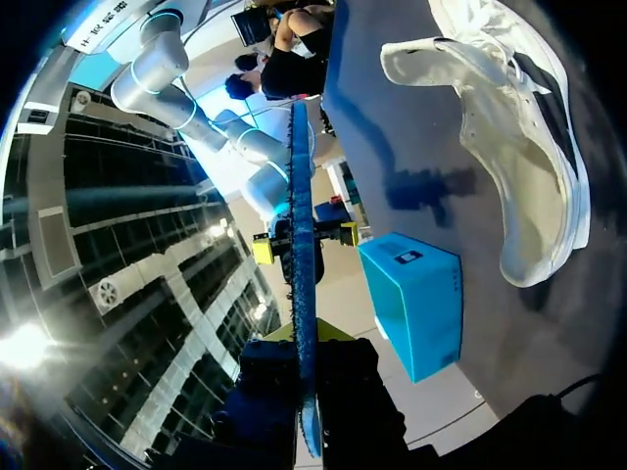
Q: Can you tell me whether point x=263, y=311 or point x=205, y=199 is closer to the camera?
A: point x=205, y=199
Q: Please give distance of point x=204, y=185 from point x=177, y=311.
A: 12.6 feet
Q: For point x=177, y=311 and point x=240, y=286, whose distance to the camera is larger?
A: point x=240, y=286
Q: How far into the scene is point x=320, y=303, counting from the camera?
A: 8.7 feet
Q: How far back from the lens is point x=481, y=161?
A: 0.4 feet
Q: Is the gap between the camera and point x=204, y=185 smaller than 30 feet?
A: yes
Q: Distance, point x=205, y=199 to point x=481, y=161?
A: 22.3 feet
